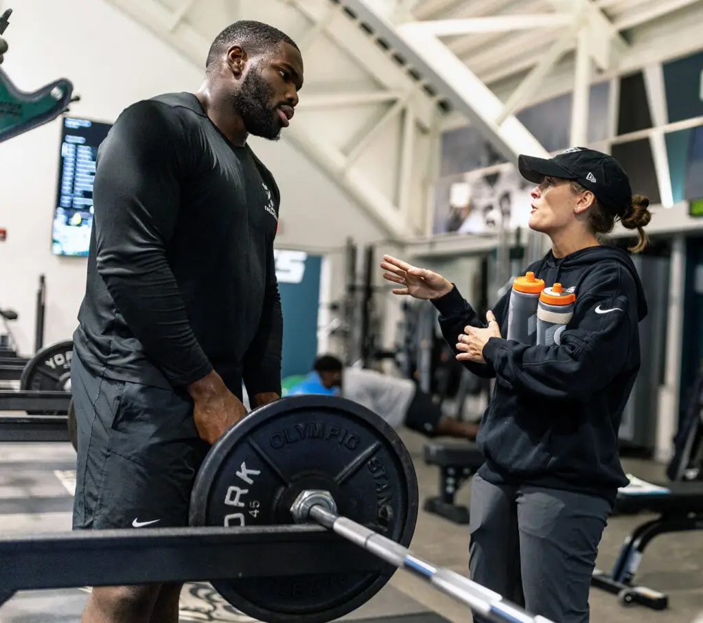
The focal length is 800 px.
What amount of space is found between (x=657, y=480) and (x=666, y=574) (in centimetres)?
237

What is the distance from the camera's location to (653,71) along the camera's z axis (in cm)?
701

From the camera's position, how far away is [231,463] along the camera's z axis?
4.03 feet

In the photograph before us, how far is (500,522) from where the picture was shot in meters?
1.61

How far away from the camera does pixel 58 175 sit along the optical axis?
69.9 inches

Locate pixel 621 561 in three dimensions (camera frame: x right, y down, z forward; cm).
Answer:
(111, 103, 330)

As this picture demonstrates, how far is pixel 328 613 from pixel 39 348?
2.79 metres

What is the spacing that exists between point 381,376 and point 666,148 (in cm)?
326

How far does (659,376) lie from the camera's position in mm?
7051

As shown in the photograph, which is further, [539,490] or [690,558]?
[690,558]

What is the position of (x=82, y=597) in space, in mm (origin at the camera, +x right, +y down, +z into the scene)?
(-918, 973, 2729)

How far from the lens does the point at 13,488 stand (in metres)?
4.08

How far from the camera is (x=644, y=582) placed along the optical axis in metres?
3.44

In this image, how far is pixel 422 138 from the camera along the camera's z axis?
33.0ft

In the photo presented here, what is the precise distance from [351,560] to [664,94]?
6.66 metres

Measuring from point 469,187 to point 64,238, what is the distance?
788 cm

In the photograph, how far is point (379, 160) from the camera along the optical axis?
32.5 feet

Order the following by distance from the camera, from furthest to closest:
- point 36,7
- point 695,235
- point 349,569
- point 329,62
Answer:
point 329,62
point 695,235
point 36,7
point 349,569

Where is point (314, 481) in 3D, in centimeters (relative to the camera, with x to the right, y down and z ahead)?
(-6, 27, 129)

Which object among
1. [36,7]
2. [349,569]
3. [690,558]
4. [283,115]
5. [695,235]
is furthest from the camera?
[695,235]

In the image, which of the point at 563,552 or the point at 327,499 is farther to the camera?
the point at 563,552

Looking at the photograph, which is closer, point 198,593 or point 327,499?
point 327,499

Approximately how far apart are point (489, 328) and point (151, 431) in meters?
0.73
